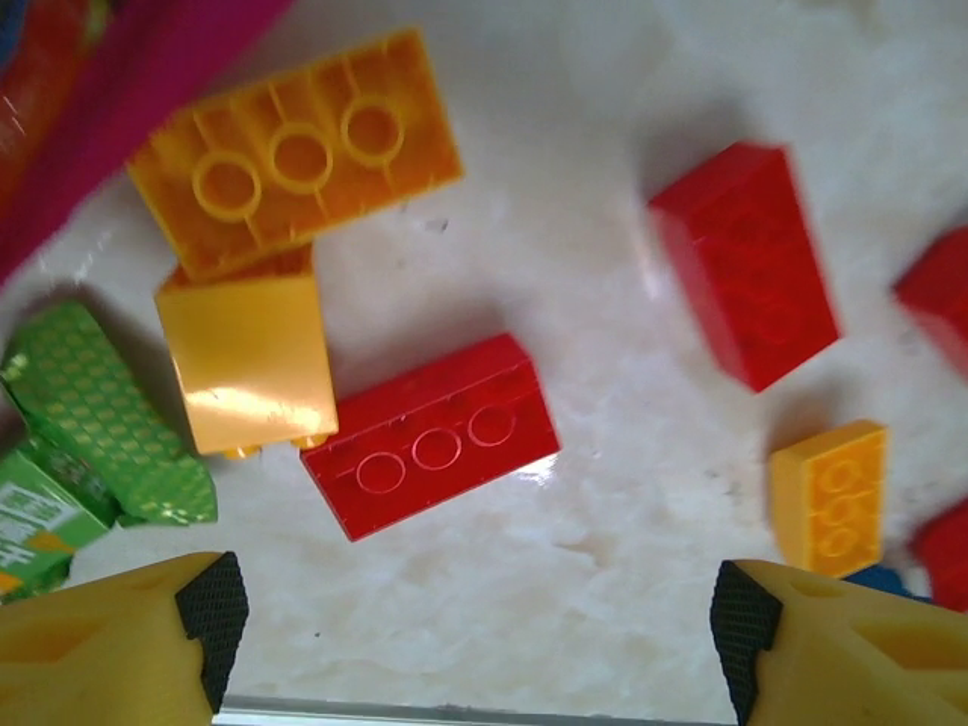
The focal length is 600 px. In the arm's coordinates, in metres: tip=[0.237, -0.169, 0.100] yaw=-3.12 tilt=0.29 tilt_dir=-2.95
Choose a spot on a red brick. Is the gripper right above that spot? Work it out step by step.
Red brick: pixel (431, 437)
Spot straight below the gripper: (404, 402)
Offset right in the image ≈ 0.006 m
Offset up in the image ≈ -0.011 m
Image right, in the arm's axes = (cos(yaw), sin(yaw)) = (cos(-3.12), sin(-3.12)) = (-1.000, -0.022)
Image up, in the arm's axes = (-sin(yaw), cos(yaw)) = (0.022, -1.000)
Move = offset right × image right + offset up × image up = 0.006 × (-1.000, -0.022) + (-0.011) × (0.022, -1.000) = (-0.006, 0.011) m
Goal = tip + move = (0.237, -0.169) + (-0.006, 0.011) = (0.231, -0.158) m
Length of the move = √((-0.006)² + 0.011²) = 0.013 m
Lined up (within 0.02 m)? 0.013 < 0.02, so yes
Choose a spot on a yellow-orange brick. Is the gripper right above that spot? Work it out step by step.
Yellow-orange brick: pixel (247, 363)
Spot straight below the gripper: (404, 402)
Offset right in the image ≈ -0.036 m
Offset up in the image ≈ 0.019 m
Image right, in the arm's axes = (cos(yaw), sin(yaw)) = (cos(-3.12), sin(-3.12)) = (-1.000, -0.022)
Image up, in the arm's axes = (-sin(yaw), cos(yaw)) = (0.022, -1.000)
Move = offset right × image right + offset up × image up = -0.036 × (-1.000, -0.022) + 0.019 × (0.022, -1.000) = (0.036, -0.018) m
Goal = tip + move = (0.237, -0.169) + (0.036, -0.018) = (0.273, -0.187) m
Length of the move = √(0.036² + (-0.018)²) = 0.040 m
Lined up (within 0.02 m)? 0.040 ≥ 0.02, so no
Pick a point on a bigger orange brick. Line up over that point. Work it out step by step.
Bigger orange brick: pixel (295, 152)
Spot straight below the gripper: (404, 402)
Offset right in the image ≈ -0.021 m
Offset up in the image ≈ 0.060 m
Image right, in the arm's axes = (cos(yaw), sin(yaw)) = (cos(-3.12), sin(-3.12)) = (-1.000, -0.022)
Image up, in the arm's axes = (-sin(yaw), cos(yaw)) = (0.022, -1.000)
Move = offset right × image right + offset up × image up = -0.021 × (-1.000, -0.022) + 0.060 × (0.022, -1.000) = (0.022, -0.060) m
Goal = tip + move = (0.237, -0.169) + (0.022, -0.060) = (0.259, -0.229) m
Length of the move = √(0.022² + (-0.060)²) = 0.064 m
Lined up already (within 0.02 m)? 0.064 ≥ 0.02, so no
